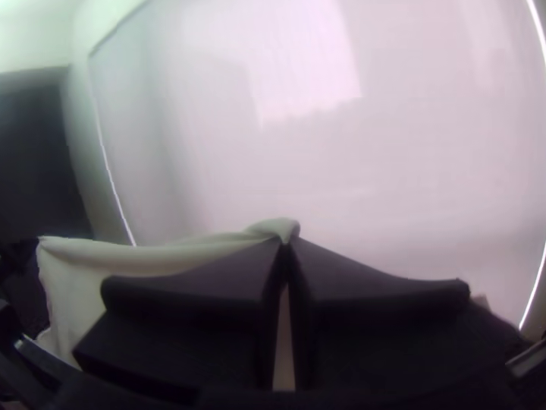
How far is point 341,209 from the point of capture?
0.760 m

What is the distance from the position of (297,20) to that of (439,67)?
1.337 ft

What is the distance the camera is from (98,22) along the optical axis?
84.7 cm

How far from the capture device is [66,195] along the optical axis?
1402 millimetres

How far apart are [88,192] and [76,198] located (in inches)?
9.14

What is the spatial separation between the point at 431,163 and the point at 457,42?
348 millimetres

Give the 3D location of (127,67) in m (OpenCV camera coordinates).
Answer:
(-0.637, -0.561, 0.868)

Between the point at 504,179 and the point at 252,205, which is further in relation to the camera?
the point at 252,205

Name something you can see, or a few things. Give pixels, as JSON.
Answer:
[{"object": "shirt", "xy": [111, 262]}]

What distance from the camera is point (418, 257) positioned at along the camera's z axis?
28.33 inches

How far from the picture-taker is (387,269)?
0.777 m

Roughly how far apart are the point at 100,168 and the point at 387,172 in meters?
1.378

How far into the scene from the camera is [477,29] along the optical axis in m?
0.400

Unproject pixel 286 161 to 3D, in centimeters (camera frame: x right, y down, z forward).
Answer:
(3.9, -12.9, 76.6)

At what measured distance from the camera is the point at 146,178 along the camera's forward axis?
1.042 metres

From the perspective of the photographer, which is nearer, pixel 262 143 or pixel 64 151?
pixel 262 143

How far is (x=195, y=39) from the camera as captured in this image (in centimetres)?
71.3

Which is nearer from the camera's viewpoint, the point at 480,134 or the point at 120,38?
the point at 480,134
